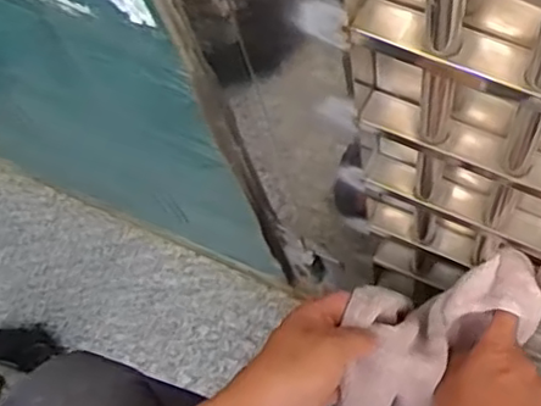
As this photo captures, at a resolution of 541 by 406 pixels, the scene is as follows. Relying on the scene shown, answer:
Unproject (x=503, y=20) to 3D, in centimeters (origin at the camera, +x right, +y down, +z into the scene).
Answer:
(11.9, -9.3, 36.9)

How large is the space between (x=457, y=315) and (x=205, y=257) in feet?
1.67

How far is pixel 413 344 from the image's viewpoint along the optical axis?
0.54m

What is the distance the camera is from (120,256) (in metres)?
1.05

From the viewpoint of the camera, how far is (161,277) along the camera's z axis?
1.03 meters

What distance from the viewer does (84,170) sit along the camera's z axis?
3.807ft

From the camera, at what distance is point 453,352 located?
573mm

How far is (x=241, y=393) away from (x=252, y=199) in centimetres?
28.5

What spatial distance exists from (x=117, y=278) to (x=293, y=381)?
60.6 centimetres

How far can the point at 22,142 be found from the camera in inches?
45.55

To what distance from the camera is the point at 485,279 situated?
593mm

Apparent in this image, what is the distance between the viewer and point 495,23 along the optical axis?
37.2cm

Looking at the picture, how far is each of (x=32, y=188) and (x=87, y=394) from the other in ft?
2.21

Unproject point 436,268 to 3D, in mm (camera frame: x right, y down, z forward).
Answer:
(169, 67, 742)

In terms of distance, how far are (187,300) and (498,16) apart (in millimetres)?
720

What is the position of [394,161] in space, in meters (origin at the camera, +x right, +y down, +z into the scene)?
(0.097, -0.032, 0.571)

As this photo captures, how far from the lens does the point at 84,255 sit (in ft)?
3.49

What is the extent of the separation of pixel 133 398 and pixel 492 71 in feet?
1.00
